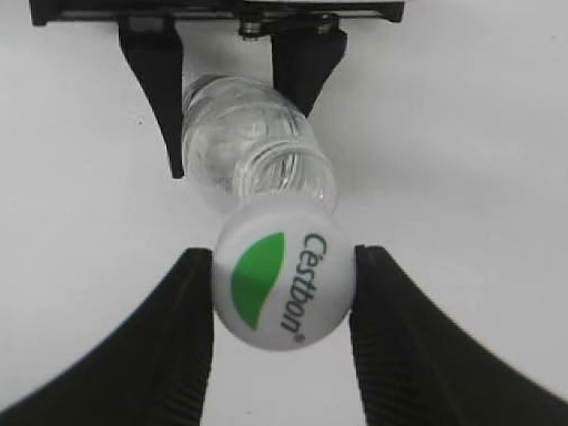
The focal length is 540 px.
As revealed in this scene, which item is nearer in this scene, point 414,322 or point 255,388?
point 414,322

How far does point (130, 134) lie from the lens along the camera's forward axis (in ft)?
1.02

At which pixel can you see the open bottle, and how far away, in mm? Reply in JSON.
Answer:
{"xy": [255, 151], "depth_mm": 194}

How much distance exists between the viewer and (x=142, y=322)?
0.291 feet

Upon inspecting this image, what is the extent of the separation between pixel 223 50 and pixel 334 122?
8.2cm

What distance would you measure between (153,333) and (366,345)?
41mm

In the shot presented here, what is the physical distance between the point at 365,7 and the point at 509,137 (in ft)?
0.61

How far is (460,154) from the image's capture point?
0.36 m

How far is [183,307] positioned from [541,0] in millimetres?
357

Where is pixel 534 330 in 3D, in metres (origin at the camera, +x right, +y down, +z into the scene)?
(0.186, 0.086, 0.412)

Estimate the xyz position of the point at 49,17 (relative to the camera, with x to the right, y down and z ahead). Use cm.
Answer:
(-8.8, -7.3, 20.1)

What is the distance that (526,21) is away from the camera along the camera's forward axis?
0.35m

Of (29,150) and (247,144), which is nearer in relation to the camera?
(247,144)

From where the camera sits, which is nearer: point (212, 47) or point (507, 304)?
point (212, 47)

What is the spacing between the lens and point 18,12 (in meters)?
0.28

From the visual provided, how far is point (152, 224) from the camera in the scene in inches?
12.86

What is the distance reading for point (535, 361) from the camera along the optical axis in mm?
419

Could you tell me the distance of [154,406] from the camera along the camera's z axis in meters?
0.07
